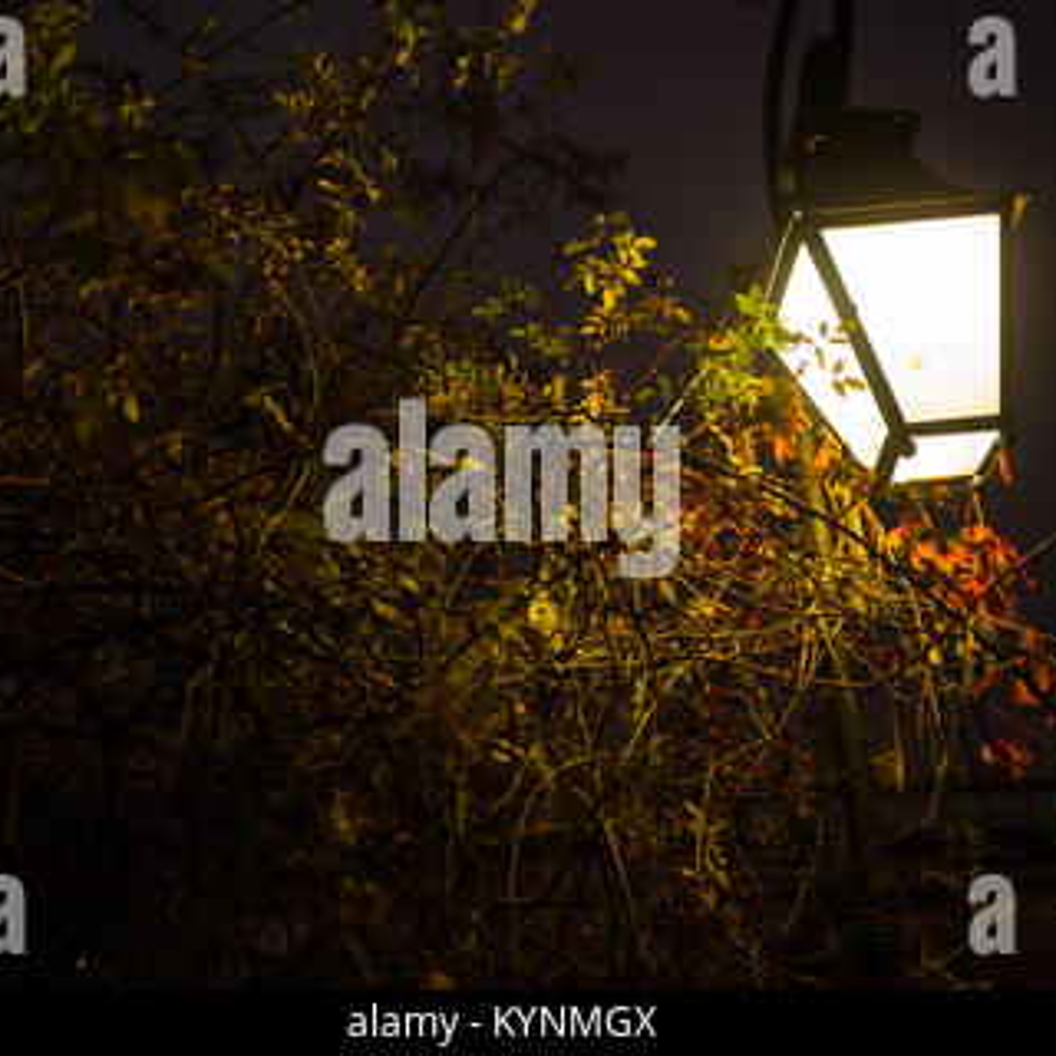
how far away is the street lamp @ (x=889, y=285) from the camera in this shot
Report lengths in metres. No need to be exact. Just the number.
1.7
What's the real length of the street lamp @ (x=889, y=285), longest dimension, in metres? No need to be exact. Just the number.
0.8
How broad is the street lamp @ (x=889, y=285), in metres? No need to be exact. Just the number.
0.4
